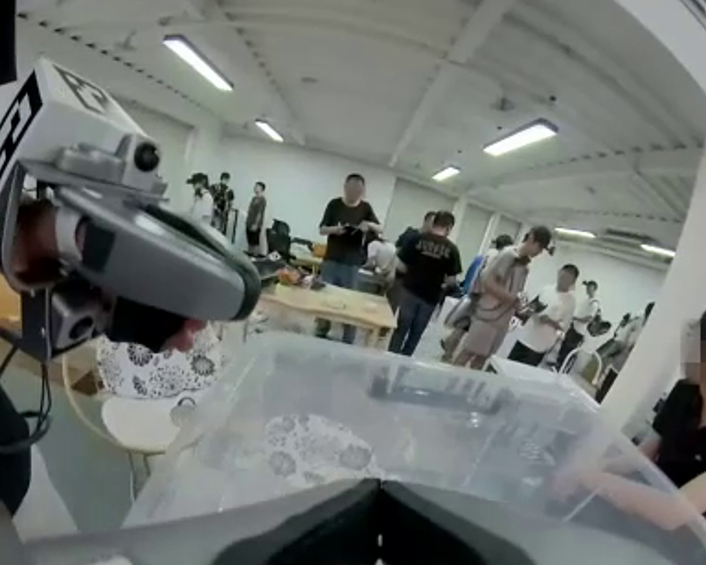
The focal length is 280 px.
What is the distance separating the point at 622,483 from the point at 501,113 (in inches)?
132.39

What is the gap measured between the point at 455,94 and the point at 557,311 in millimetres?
2395

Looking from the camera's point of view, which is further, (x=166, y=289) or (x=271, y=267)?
(x=271, y=267)

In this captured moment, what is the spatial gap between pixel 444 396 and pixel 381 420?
0.078 meters

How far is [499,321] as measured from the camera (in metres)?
2.140

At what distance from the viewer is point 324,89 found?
130.98 inches

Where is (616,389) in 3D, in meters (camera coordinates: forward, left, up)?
(1.215, -1.664, -0.587)

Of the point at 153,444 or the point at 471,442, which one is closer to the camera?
the point at 471,442

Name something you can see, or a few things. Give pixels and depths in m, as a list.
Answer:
- bin (519, 435): 0.293 m

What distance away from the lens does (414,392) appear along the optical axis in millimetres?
286

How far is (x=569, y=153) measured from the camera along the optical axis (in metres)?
2.672

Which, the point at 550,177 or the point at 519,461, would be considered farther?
the point at 550,177

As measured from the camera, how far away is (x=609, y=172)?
2.222 meters

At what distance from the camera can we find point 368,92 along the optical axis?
123.99 inches

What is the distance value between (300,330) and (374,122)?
3.226m

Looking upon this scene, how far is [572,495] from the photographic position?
0.218 metres

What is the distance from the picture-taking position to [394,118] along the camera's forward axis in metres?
3.725

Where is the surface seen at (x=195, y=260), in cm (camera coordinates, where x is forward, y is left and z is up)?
(10.9, 6.4, 1.1)
